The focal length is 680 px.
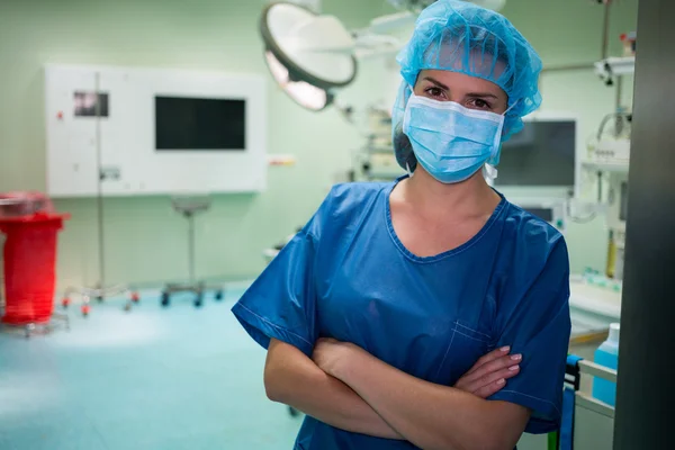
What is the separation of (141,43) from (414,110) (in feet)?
15.3

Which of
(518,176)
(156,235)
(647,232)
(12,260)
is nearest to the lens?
(647,232)

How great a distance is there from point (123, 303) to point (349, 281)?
14.4 feet

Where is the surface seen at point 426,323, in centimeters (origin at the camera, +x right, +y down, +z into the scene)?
(15, 17, 114)

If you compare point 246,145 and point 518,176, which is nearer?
point 518,176

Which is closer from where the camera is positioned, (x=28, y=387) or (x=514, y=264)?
(x=514, y=264)

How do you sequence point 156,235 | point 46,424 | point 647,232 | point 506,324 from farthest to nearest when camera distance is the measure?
point 156,235, point 46,424, point 506,324, point 647,232

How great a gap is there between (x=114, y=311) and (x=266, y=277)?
4036mm

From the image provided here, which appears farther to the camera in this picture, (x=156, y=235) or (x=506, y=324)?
(x=156, y=235)

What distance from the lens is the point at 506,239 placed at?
1.20 m

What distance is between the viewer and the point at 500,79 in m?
1.19

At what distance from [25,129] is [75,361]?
81.4 inches

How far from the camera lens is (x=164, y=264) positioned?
5.71 metres

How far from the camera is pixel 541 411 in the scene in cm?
110

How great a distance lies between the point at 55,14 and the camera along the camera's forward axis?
509 cm

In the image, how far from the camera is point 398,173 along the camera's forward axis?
4.60 meters

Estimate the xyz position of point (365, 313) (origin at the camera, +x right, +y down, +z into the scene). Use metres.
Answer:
(0.05, 0.15, 1.18)

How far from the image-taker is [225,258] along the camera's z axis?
19.6 ft

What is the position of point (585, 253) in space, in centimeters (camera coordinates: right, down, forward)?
(199, 23, 543)

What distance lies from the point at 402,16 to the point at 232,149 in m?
2.90

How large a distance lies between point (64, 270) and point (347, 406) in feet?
15.5

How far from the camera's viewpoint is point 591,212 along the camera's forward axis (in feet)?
9.97

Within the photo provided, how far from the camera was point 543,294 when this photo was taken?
1114mm
